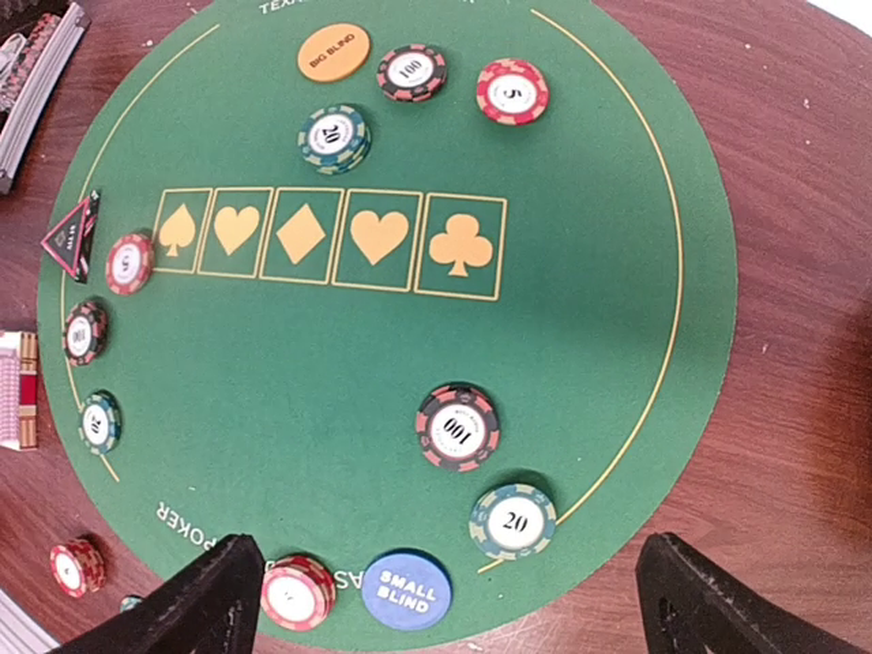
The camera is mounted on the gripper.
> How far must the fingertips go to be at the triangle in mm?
341 millimetres.
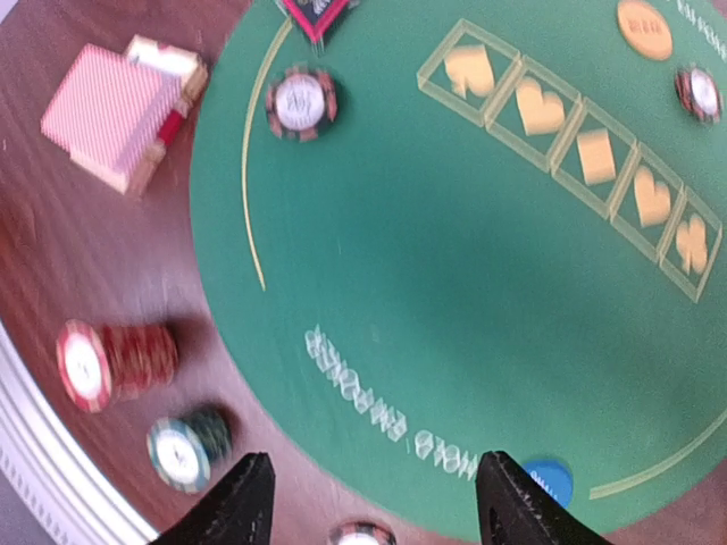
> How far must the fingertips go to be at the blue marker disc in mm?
157 millimetres.
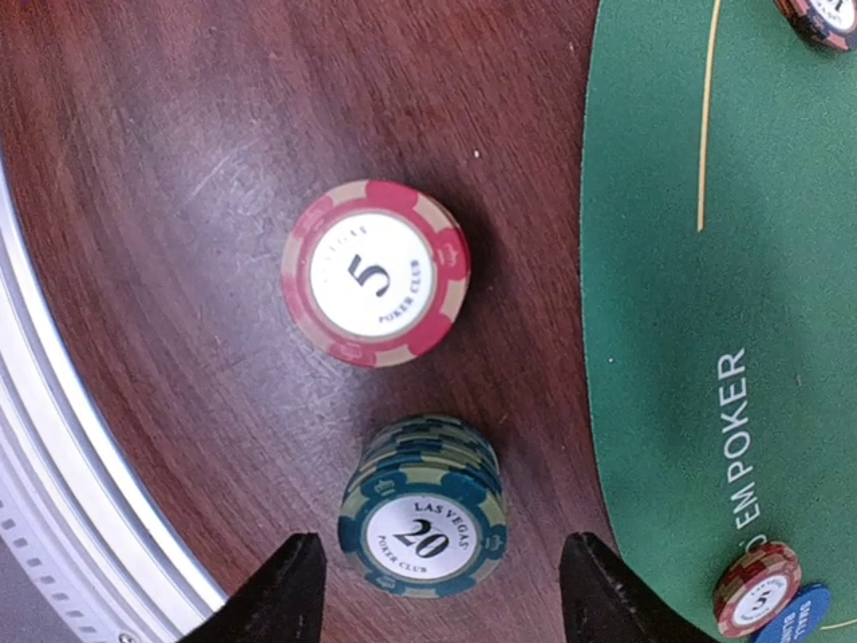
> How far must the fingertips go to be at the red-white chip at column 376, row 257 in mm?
68 millimetres.
